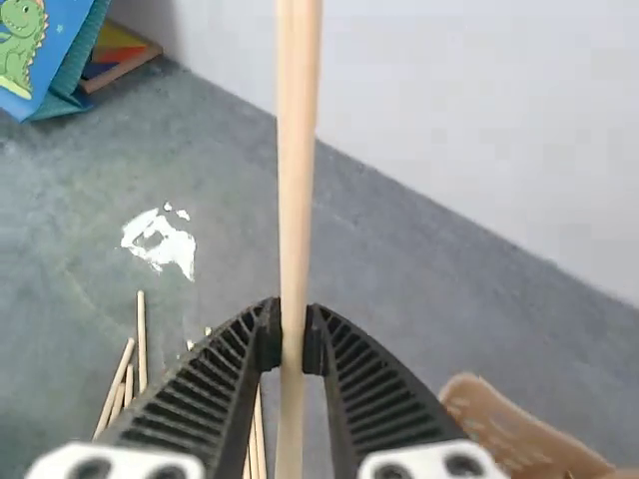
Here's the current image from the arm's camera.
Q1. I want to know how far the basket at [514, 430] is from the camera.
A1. Roughly 25.8 cm from the viewpoint.

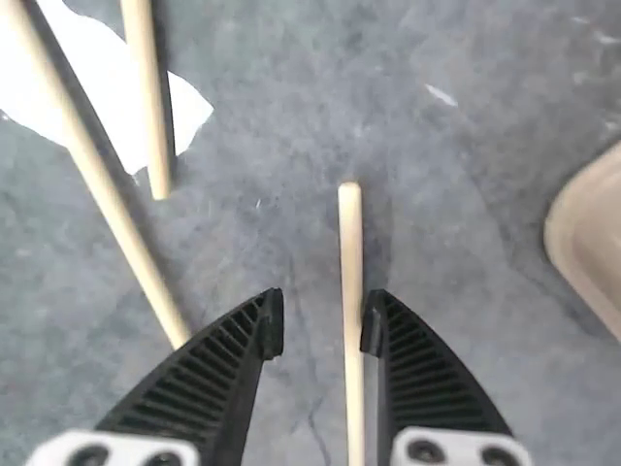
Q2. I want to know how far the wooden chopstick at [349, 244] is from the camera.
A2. Roughly 12.0 cm from the viewpoint.

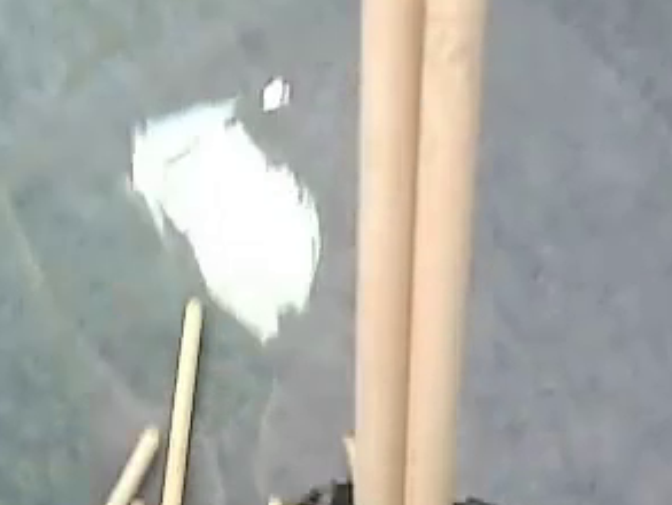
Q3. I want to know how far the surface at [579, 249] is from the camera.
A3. Roughly 38.8 cm from the viewpoint.

